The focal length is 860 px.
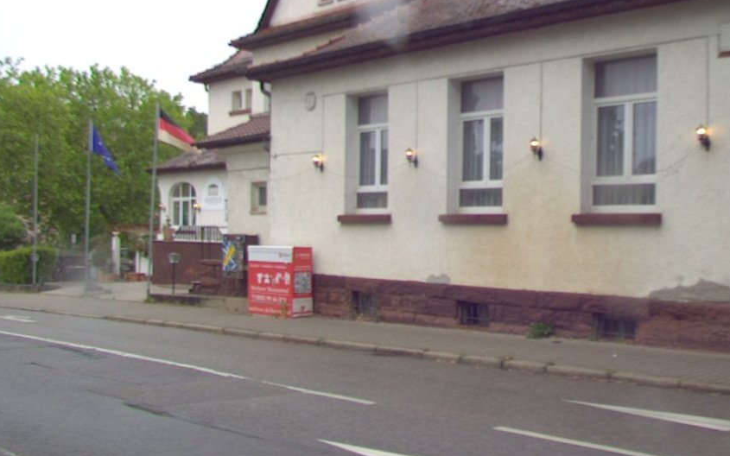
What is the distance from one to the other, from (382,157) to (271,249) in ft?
10.5

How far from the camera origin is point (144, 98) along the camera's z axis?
52.4 metres

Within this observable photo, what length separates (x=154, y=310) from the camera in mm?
22359

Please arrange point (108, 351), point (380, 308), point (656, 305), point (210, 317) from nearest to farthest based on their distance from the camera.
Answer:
point (656, 305)
point (108, 351)
point (380, 308)
point (210, 317)

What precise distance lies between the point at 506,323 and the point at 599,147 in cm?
327

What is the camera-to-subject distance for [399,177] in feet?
54.2

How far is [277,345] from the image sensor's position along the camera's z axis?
14.5 meters

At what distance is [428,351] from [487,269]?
282 centimetres

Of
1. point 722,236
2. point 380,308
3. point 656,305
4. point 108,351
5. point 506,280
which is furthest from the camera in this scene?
point 380,308

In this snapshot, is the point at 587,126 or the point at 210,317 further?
the point at 210,317

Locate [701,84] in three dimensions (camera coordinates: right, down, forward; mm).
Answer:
(4711, -1974, 11569)

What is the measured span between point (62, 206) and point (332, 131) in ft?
117

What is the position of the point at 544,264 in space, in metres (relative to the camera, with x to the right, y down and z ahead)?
(2.92, 0.58, 13.76)

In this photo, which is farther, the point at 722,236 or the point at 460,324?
the point at 460,324

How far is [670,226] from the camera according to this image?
12.0m

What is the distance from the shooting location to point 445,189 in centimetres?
1558

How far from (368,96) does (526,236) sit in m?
5.48

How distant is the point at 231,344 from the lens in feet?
48.2

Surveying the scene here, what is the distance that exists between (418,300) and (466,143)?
9.72 feet

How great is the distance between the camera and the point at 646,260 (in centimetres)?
1227

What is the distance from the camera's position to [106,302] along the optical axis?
25629 millimetres

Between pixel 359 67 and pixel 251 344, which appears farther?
pixel 359 67

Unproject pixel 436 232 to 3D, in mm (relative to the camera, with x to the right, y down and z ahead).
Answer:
(1324, 92, 15735)
